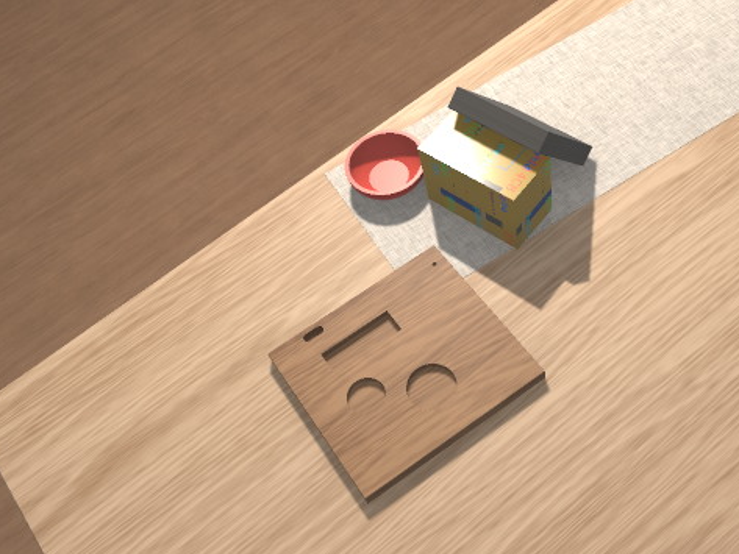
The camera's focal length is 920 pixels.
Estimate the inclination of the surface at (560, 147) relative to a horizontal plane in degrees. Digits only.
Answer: 90
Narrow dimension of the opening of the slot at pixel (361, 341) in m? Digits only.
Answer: 0.026
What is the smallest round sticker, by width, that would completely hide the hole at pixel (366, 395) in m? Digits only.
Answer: 0.036
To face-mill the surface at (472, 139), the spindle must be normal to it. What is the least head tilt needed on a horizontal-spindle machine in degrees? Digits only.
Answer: 90
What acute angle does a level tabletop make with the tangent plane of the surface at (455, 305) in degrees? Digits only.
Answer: 0
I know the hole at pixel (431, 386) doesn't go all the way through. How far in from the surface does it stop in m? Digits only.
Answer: 0.007
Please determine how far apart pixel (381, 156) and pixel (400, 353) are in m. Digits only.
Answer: 0.244
